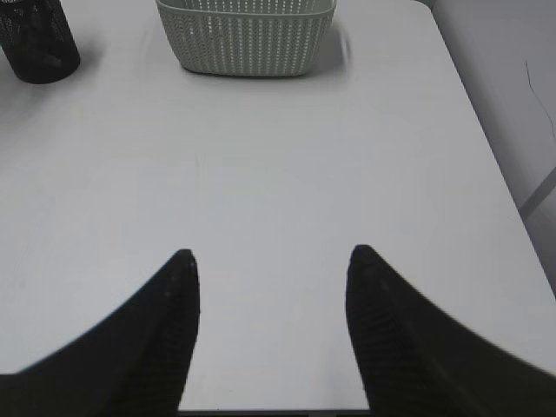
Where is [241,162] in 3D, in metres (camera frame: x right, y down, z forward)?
(-0.039, -0.030, 0.429)

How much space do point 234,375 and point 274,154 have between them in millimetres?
217

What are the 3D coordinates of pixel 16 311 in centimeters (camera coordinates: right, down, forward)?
(-20.1, 9.1, 32.8)

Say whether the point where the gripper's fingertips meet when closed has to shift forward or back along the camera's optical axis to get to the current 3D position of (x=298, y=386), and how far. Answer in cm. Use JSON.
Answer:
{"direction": "forward", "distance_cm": 18.2}

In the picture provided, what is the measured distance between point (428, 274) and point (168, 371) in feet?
1.021

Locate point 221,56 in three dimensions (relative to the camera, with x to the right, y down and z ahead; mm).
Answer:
(-65, -154, 483)

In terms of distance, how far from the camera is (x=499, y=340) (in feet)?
1.082

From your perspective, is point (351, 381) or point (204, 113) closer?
point (351, 381)

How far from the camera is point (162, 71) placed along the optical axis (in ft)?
1.681

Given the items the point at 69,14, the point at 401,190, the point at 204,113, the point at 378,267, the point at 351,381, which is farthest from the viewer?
the point at 69,14

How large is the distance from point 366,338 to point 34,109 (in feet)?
1.561

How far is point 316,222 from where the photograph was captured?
1.272 feet

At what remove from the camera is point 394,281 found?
9.7 cm

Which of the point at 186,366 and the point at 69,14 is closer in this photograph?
the point at 186,366

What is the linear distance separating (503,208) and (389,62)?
237 millimetres

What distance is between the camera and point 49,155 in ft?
1.391

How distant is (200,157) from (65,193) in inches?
5.02

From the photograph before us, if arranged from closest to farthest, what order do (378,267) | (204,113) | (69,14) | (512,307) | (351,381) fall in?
1. (378,267)
2. (351,381)
3. (512,307)
4. (204,113)
5. (69,14)

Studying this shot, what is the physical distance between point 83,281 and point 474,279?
0.321m

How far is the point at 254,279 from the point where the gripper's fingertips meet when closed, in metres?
0.236

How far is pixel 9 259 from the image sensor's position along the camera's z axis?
0.354 m

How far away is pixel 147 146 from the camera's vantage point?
43.7 cm

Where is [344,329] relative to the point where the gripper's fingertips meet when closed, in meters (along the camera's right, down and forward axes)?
(0.051, 0.080, 0.209)

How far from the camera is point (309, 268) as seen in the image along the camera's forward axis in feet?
1.180

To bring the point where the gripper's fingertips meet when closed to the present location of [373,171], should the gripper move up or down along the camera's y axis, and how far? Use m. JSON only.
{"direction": "up", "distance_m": 0.047}

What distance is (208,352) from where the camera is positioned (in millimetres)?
315

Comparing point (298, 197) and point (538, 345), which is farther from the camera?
point (298, 197)
